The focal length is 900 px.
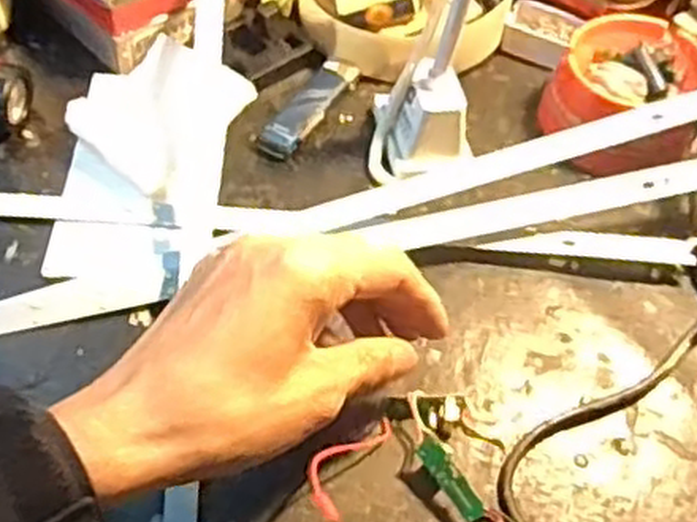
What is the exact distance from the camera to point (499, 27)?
1.872 ft

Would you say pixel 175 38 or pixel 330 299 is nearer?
pixel 330 299

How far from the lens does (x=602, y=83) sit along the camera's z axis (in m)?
0.518

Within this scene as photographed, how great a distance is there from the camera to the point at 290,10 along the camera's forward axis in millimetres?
576

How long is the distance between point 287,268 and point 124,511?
0.143 meters

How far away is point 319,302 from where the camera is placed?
0.334 m

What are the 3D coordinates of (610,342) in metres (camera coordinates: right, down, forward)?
(0.128, 0.041, 0.456)

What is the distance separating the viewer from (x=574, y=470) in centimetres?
41.6

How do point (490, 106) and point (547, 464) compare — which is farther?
point (490, 106)

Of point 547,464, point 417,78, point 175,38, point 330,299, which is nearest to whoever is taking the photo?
point 330,299

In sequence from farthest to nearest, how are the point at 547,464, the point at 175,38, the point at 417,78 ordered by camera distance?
the point at 175,38 > the point at 417,78 > the point at 547,464

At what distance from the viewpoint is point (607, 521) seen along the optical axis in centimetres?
40.4

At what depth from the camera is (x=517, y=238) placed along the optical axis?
0.482m

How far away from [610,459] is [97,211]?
0.289m

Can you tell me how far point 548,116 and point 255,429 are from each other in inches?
12.11

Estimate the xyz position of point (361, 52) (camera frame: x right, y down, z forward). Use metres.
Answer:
(0.007, -0.124, 0.552)

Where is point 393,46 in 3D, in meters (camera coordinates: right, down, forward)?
(0.025, -0.127, 0.551)

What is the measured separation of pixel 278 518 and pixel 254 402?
9.9 centimetres

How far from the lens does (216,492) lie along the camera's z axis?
39.6cm

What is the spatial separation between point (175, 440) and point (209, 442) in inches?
0.48

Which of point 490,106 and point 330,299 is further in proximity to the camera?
point 490,106

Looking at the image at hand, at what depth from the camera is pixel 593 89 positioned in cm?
51.9

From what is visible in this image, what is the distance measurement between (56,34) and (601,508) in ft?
1.406
